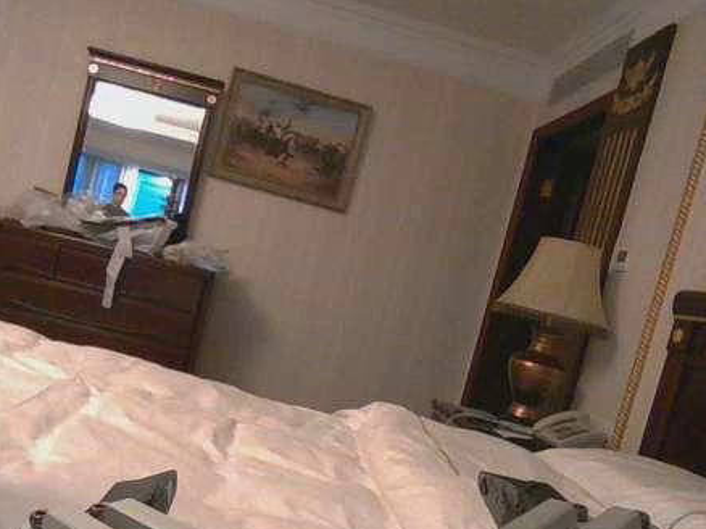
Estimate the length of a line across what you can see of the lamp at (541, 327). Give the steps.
Actual span ≈ 59.4 cm
Edges: (508, 374), (600, 248)
Apparent span = √((600 - 508)² + (374 - 248)²) = 156 px
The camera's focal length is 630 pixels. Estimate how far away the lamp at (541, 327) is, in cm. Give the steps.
Depth = focal length × actual span / apparent span = 630 × 59.4 / 156 = 239.9 cm
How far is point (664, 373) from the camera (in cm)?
198.2
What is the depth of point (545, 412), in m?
2.50
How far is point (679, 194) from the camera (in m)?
2.24
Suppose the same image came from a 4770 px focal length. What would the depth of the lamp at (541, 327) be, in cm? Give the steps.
Depth = focal length × actual span / apparent span = 4770 × 59.4 / 156 = 1816.3 cm
